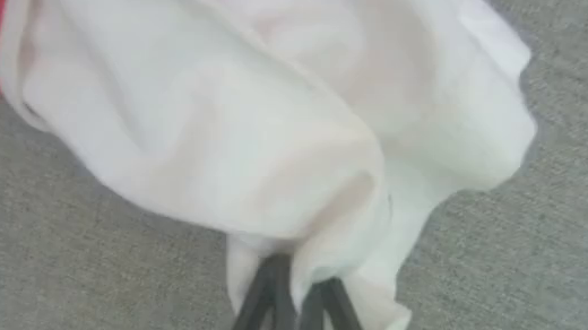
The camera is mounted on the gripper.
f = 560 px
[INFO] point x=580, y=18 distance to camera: 12.3 cm
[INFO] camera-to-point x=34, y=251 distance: 13.9 cm
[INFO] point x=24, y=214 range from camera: 13.8 cm
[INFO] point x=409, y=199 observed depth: 12.4 cm
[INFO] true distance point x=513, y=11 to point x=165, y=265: 9.9 cm
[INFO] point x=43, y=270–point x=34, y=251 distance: 0.5 cm
